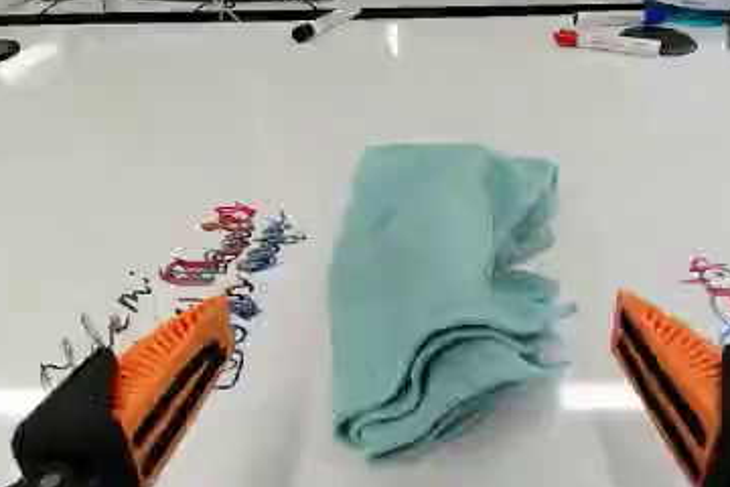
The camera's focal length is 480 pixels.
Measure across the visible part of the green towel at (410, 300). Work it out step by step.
True size ≈ 12.8 cm
Edges: (329, 300), (554, 300)
Size in the image = 554 − 329 = 225 px
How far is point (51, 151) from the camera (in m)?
0.42
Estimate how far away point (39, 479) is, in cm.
10.2
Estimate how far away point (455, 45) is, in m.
0.59
